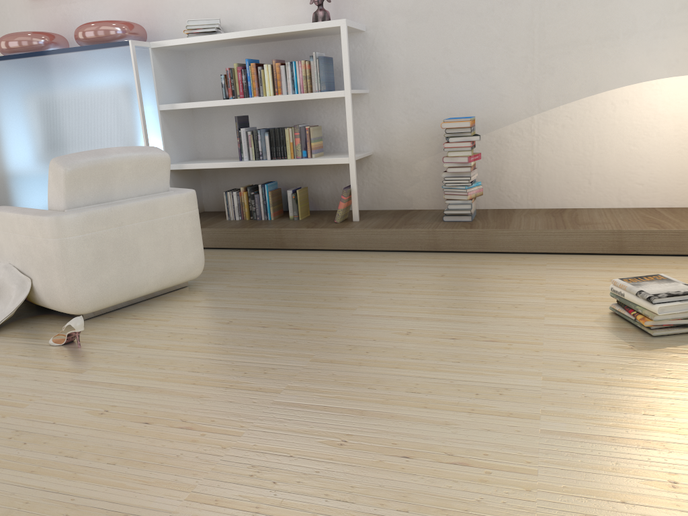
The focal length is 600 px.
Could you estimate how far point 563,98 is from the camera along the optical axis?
4135 millimetres

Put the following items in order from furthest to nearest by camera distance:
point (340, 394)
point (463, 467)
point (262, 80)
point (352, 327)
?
point (262, 80) → point (352, 327) → point (340, 394) → point (463, 467)

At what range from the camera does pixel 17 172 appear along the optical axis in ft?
16.4

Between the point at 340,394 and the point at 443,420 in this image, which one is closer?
the point at 443,420

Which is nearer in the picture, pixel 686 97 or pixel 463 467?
pixel 463 467

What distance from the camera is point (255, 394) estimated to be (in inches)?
85.6

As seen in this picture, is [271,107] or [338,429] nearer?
[338,429]

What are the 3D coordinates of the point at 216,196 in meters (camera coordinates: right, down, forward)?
(-1.12, -0.54, 5.23)

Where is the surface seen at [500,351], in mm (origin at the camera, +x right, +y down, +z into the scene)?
(628, 375, 2386)

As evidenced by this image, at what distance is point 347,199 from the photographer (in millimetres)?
4346

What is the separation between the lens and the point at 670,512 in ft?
4.69

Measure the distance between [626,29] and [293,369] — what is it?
3.22 metres

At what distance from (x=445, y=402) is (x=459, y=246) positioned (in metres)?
2.02

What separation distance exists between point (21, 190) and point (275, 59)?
249 centimetres

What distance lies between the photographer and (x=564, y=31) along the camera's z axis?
4.03m

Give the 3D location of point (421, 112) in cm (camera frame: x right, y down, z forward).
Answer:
(58, -109, 447)

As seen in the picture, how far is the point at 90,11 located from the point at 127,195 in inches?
111

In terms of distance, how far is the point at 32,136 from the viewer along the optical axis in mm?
4854

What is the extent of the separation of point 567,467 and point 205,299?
2209 millimetres

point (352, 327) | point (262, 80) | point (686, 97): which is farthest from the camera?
point (262, 80)

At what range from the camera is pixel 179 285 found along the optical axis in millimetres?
3559

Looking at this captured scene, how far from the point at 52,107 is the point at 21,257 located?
209 cm

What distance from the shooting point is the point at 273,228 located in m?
4.34
